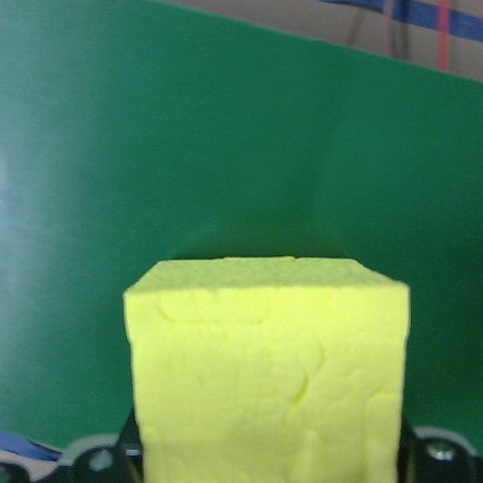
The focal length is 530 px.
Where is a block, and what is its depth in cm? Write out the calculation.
Position in the image: (271, 363)
Edge pixels: (132, 369), (404, 369)
Size in the image = 404 - 132 = 272 px
Actual size: about 6.0 cm
Distance = focal length * actual size / size in the image = 530 * 6.0 / 272 = 11.7 cm
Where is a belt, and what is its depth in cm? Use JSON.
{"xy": [79, 163], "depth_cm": 16.8}
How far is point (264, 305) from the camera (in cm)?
11.7
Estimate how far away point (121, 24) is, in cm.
16.5
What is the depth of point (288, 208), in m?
0.165
